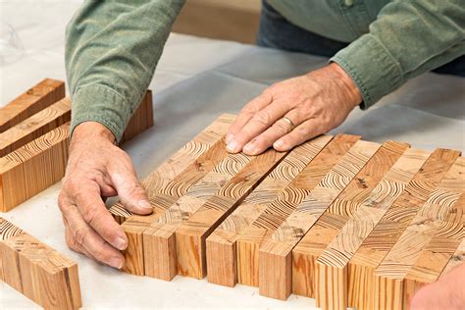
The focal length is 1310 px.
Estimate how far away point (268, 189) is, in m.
1.790
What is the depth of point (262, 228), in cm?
169.6
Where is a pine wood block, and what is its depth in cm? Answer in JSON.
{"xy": [339, 216], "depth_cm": 172.0}
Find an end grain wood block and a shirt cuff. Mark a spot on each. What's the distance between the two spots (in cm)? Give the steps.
End grain wood block: at (306, 220), depth ≈ 171.0 cm
Shirt cuff: at (370, 68), depth ≈ 201.0 cm
Offset across the image ≈ 24.6 cm
Depth offset = 201.0 - 171.0 = 30.0 cm
Total distance = √(offset across the image² + depth offset²) = √(24.6² + 30.0²) = 38.8 cm
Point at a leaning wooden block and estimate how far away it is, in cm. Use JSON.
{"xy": [253, 210], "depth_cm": 173.9}
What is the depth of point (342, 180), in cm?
180.7
